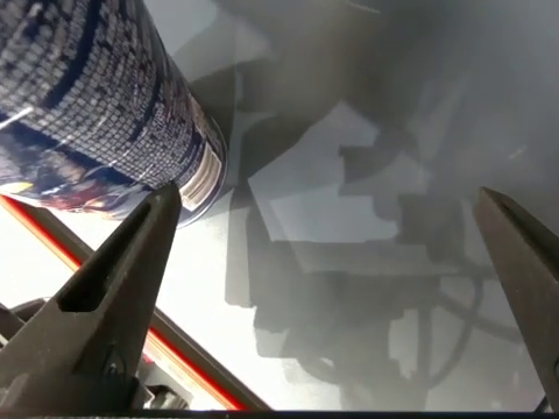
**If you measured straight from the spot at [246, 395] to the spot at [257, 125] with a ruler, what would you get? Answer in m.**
0.135 m

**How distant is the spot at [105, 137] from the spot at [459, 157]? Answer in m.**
0.176 m

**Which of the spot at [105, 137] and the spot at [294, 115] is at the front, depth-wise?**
the spot at [105, 137]

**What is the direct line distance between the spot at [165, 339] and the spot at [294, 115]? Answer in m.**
0.131 m

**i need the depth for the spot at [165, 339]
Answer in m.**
0.187 m

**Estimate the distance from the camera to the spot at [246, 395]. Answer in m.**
0.181 m

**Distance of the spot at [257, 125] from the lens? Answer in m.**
0.204 m

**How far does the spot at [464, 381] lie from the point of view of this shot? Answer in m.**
0.181 m

